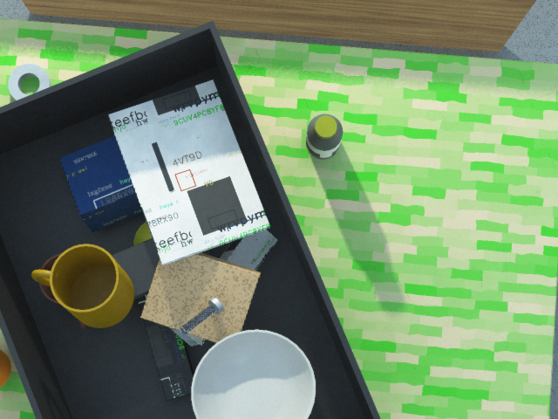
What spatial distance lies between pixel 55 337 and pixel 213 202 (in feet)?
1.080

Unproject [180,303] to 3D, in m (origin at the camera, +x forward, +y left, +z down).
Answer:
(1.723, 0.132, 0.125)

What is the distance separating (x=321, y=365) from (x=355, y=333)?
0.066 metres

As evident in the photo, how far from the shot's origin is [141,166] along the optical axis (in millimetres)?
1733

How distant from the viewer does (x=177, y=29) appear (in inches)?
105.41

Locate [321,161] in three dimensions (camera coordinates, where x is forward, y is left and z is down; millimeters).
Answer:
(1887, -62, -69)

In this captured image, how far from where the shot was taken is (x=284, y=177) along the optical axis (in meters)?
1.884

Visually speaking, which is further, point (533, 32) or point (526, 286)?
point (533, 32)

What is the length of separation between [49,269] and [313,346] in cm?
39.1

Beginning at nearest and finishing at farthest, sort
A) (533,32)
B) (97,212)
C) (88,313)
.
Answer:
(88,313) < (97,212) < (533,32)

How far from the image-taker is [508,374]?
6.074ft

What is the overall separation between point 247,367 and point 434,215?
0.366 metres

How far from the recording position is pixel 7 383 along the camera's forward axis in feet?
6.068

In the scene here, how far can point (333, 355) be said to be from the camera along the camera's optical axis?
1851 millimetres

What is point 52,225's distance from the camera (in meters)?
1.873

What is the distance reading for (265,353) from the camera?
1727mm

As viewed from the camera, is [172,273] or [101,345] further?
[101,345]
